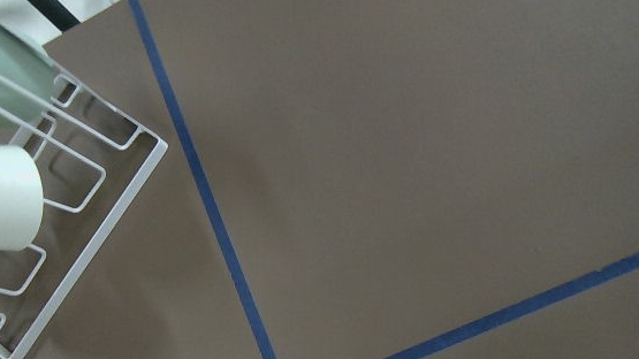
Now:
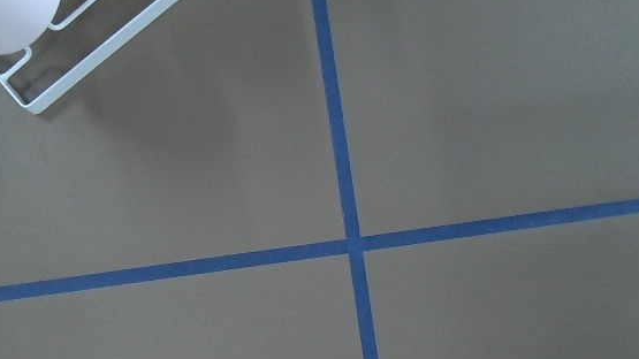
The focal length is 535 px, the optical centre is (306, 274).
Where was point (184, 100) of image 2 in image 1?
[124, 317]
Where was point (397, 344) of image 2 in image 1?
out of view
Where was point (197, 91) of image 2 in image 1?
[133, 307]
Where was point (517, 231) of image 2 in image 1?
[432, 355]
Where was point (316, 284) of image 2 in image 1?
out of view
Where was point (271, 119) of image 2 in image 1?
[194, 313]
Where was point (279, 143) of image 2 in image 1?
[205, 332]
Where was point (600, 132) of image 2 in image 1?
[484, 241]
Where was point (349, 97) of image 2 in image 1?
[253, 276]
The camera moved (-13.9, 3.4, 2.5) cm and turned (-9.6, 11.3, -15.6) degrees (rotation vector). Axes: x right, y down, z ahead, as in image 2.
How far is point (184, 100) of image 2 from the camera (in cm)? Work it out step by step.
Match in image 1: (124, 317)
Lens distortion: small
With the camera's turn undone = (124, 317) rotated by (9.6, -11.3, 15.6) degrees = (2, 156)
Parallax in x = 2 - 184 = -182 px
Pixels from centre = 2 - 306 = -304 px
Depth = (focal length * move right - pixels from centre * move ahead) / parallax = (535 * (-13.9) - (-304) * 2.5) / (-182) = (-7436.5 - (-760)) / (-182) = -6676.5 / (-182) = 36.7 cm
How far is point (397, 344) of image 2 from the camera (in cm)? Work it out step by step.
Match in image 1: out of view, so can't triangulate
Estimated depth: about 36.1 cm
